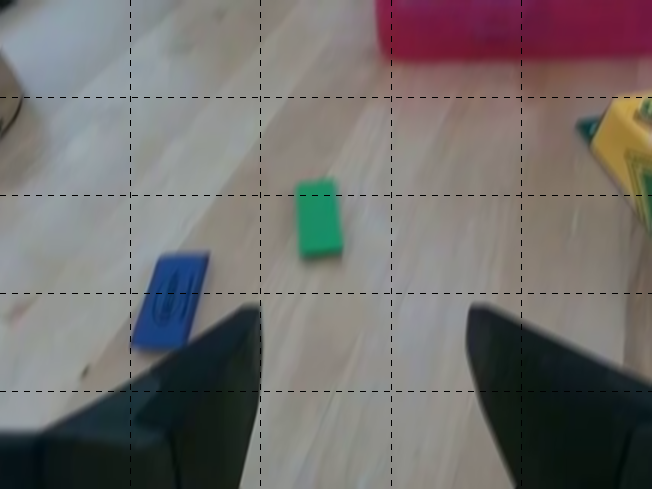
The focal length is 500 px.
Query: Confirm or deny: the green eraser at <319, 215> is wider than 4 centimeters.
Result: no
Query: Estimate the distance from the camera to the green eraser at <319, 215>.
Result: 23 centimeters
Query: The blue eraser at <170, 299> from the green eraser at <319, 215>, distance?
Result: 7 centimeters
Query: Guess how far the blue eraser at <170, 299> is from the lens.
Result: 20 centimeters
